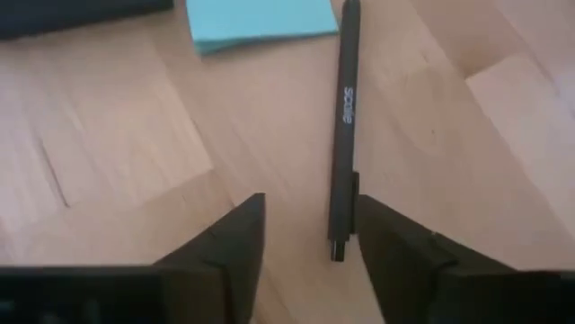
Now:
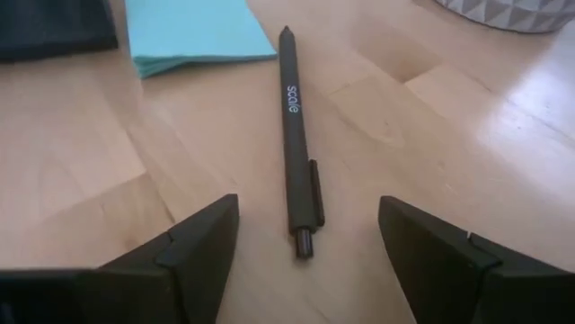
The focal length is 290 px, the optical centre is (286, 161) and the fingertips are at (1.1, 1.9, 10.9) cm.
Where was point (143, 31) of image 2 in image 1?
[202, 5]
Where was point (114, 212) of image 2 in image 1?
[192, 204]
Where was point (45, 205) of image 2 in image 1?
[139, 190]
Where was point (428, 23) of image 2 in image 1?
out of view
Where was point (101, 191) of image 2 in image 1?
[180, 181]
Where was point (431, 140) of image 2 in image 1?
[471, 155]
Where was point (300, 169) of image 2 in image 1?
[344, 180]
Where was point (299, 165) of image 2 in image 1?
[343, 176]
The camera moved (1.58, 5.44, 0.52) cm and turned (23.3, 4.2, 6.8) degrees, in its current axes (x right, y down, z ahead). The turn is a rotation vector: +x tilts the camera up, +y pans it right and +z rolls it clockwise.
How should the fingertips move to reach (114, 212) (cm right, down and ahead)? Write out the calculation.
In image 1: (192, 204)
Lens distortion: small
Without the rotation = (192, 204) rotated by (-23.3, -4.2, -6.8) degrees = (164, 359)
Shift in y = 359 - 212 = 147 px
Pixels from centre = 359 - 161 = 198 px
Depth = (focal length * move down - pixels from centre * move ahead) / shift = (290 * 5.44 - 198 * 0.52) / 147 = (1577.6 - 102.96) / 147 = 1474.64 / 147 = 10.0 cm
Right of the camera = (x - centre x) * depth / focal length = (114 - 286) * 10.0 / 290 = -5.9 cm
Down from the camera = (y - centre y) * depth / focal length = (212 - 161) * 10.0 / 290 = 1.8 cm
Offset = (right, down, depth) - fingertips = (-5.9, 1.8, 10.0) - (1.1, 1.9, 10.9) = (-7.0, -0.1, -0.9) cm
Is that point where the fingertips would close? no
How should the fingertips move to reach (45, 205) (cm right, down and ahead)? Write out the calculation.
In image 1: (139, 190)
Lens distortion: small
Without the rotation = (139, 190) rotated by (-23.3, -4.2, -6.8) degrees = (98, 350)
Shift in y = 350 - 205 = 145 px
Pixels from centre = 350 - 161 = 189 px
Depth = (focal length * move down - pixels from centre * move ahead) / shift = (290 * 5.44 - 189 * 0.52) / 145 = (1577.6 - 98.28) / 145 = 1479.32 / 145 = 10.2 cm
Right of the camera = (x - centre x) * depth / focal length = (45 - 286) * 10.2 / 290 = -8.5 cm
Down from the camera = (y - centre y) * depth / focal length = (205 - 161) * 10.2 / 290 = 1.5 cm
Offset = (right, down, depth) - fingertips = (-8.5, 1.5, 10.2) - (1.1, 1.9, 10.9) = (-9.6, -0.4, -0.7) cm
Is that point where the fingertips would close? no
